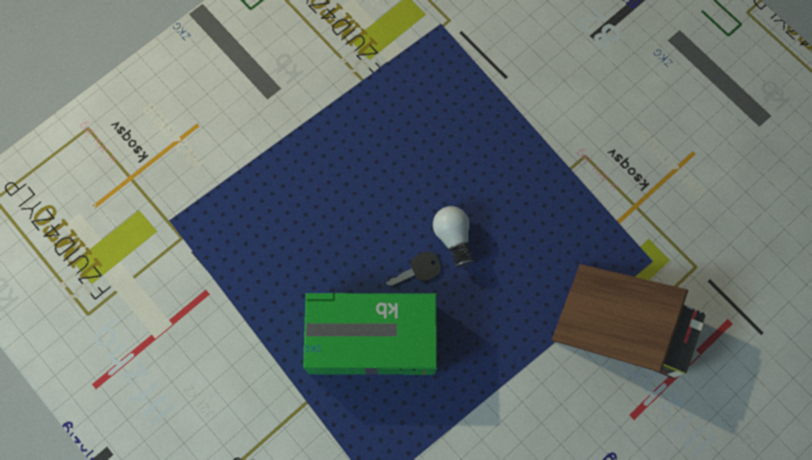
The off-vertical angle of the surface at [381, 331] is 90°.
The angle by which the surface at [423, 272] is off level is 0°.
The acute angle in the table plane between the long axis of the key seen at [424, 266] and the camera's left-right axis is 25°.
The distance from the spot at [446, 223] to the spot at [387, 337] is 0.110 metres.
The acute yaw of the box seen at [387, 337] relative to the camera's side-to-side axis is 0°.
